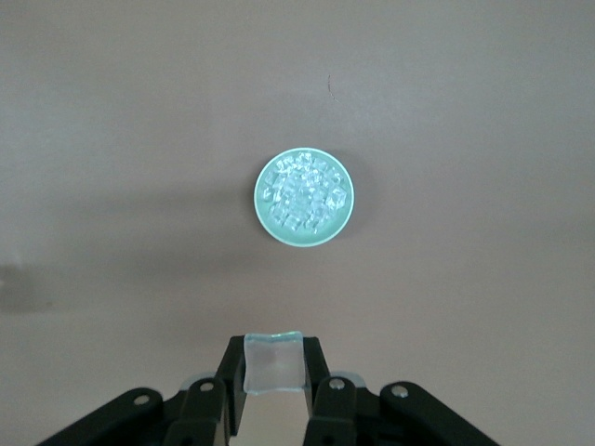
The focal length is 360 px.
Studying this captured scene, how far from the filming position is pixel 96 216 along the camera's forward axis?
21.32 inches

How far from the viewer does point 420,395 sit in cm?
10.9

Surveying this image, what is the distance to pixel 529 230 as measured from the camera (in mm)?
553

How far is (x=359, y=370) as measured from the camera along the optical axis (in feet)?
1.986

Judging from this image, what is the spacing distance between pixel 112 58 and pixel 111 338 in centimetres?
43.2

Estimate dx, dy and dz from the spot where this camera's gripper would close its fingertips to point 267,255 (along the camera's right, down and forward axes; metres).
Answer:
(-0.039, -0.011, 0.394)

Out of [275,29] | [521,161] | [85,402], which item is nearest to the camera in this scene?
[275,29]

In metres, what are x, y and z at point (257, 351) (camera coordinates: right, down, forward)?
(-0.018, 0.053, 0.150)

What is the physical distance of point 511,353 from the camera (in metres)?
0.601

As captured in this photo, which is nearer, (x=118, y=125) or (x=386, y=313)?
(x=118, y=125)

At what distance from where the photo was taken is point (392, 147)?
20.59 inches

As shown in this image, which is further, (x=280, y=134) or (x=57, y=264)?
(x=57, y=264)

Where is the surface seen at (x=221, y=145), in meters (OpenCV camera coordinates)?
(-0.113, -0.115, 0.520)

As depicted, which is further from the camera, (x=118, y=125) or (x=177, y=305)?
(x=177, y=305)

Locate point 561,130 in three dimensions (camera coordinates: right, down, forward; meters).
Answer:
(0.381, -0.137, 0.519)

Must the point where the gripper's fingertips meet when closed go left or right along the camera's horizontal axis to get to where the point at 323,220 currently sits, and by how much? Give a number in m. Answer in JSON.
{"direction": "right", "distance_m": 0.045}

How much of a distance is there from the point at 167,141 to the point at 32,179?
0.214 metres

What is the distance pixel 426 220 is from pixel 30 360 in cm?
68.5

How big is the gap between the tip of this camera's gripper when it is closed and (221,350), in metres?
0.471

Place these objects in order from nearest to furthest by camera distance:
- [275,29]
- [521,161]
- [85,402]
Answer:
1. [275,29]
2. [521,161]
3. [85,402]

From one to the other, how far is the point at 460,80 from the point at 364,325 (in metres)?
0.396

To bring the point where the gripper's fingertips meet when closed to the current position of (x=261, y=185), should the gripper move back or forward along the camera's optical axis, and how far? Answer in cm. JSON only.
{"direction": "forward", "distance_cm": 33.0}

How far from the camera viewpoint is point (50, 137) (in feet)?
1.690

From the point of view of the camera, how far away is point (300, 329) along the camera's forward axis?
0.587 meters

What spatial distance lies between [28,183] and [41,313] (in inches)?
8.30

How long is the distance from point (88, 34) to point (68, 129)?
0.133m

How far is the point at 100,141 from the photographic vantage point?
1.697 feet
